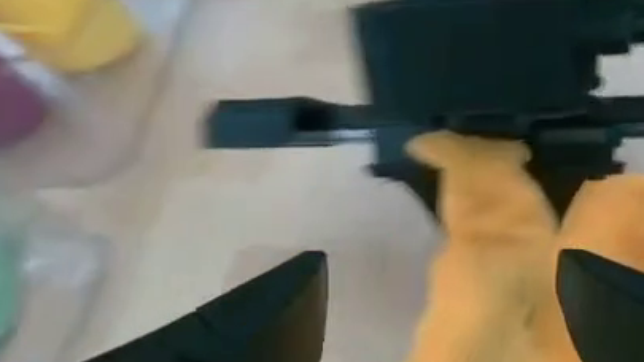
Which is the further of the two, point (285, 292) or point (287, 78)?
point (287, 78)

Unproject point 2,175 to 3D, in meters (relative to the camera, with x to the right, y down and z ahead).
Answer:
(-0.231, -0.004, 0.400)

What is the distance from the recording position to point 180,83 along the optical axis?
41.2 centimetres

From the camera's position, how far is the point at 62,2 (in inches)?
15.49

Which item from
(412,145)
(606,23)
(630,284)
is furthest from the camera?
(412,145)

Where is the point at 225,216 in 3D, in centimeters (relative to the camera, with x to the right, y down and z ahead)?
(-5.8, 2.2, 32.0)

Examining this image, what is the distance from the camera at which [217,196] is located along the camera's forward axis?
1.088 feet

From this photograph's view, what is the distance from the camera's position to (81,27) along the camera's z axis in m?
0.412

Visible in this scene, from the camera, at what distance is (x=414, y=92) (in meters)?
0.142

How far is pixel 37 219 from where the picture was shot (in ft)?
1.191

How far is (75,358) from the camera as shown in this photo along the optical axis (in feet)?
0.951

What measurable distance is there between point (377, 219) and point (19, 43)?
0.306 m

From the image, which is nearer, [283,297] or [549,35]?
[283,297]

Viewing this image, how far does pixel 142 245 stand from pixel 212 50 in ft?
0.585

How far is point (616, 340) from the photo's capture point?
3.14 inches

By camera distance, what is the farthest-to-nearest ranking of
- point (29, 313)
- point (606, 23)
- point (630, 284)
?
point (29, 313) > point (606, 23) > point (630, 284)

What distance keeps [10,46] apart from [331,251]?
31.8 centimetres

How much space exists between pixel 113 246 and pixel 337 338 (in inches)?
6.28

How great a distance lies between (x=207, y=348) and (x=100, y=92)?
405 mm

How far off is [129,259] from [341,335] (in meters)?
0.143

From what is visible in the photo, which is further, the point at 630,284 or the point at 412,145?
the point at 412,145

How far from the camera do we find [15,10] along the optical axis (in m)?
0.380

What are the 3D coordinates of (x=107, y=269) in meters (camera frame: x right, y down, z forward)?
(-0.127, 0.053, 0.321)
